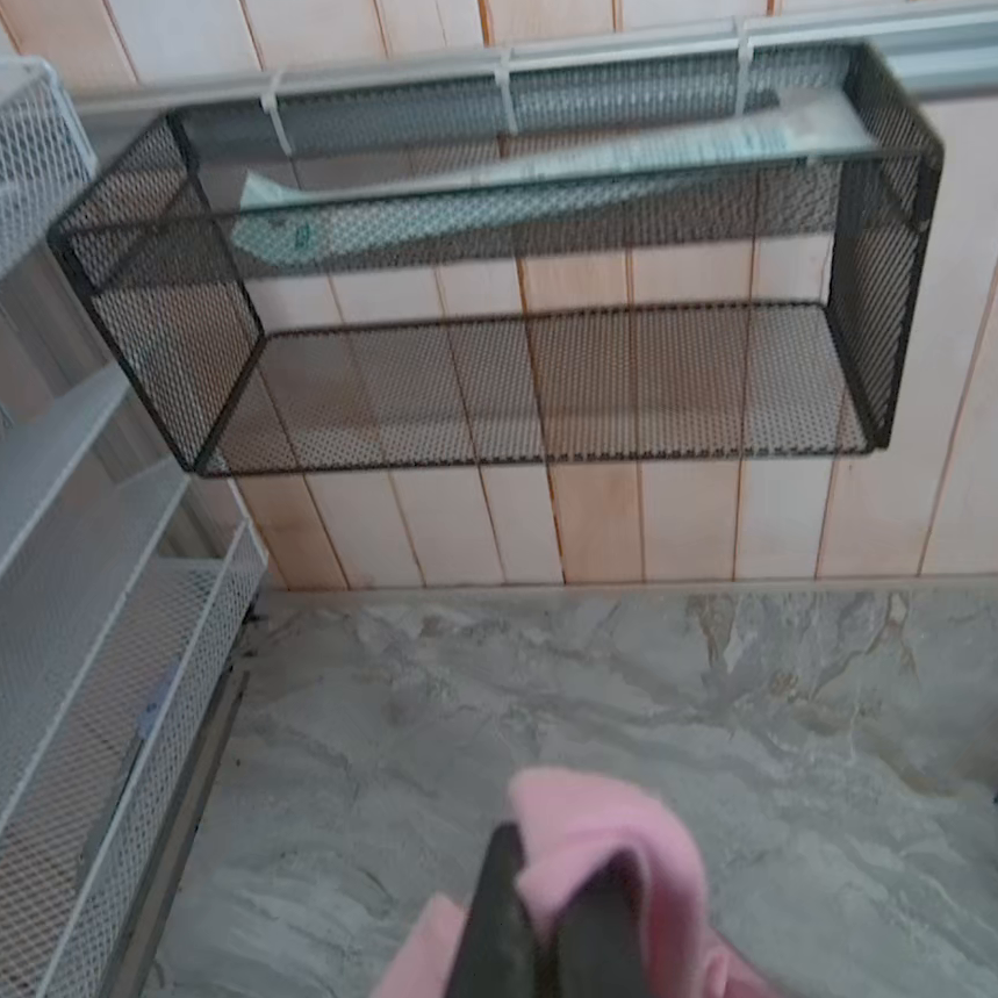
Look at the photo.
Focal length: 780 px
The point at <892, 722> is 0 millimetres above the floor.
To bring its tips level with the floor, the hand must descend 407 millimetres.
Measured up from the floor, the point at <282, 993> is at 0 millimetres.
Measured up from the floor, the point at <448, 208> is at 367 millimetres.
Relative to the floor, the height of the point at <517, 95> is 369 millimetres.
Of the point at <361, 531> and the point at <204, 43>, the point at <361, 531> is lower.
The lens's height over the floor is 507 millimetres.
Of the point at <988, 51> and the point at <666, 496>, the point at <666, 496> is lower.
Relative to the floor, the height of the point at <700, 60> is 375 millimetres.
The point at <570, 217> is 358 millimetres above the floor.
